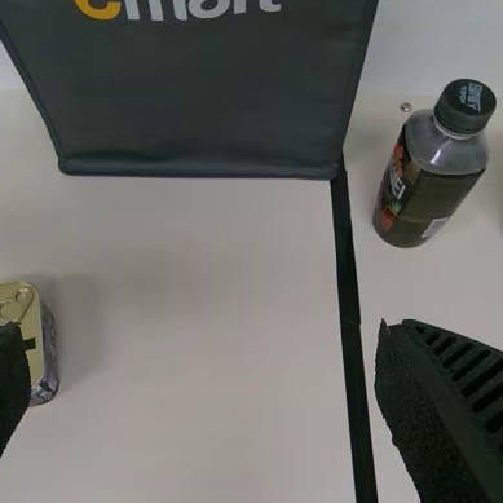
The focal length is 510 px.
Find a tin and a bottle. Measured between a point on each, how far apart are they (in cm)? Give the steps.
Tin: pixel (14, 303), depth ~ 43.1 cm
Bottle: pixel (440, 151), depth ~ 39.7 cm
Difference in the image plane ~ 36.9 cm
Depth difference = 43.1 - 39.7 = 3.4 cm
Total distance = sqrt(difference in the image plane**2 + depth difference**2) = sqrt(36.9**2 + 3.4**2) = 37.1 cm
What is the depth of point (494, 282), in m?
0.50
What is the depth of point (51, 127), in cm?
49.4
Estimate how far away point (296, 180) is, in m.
0.55
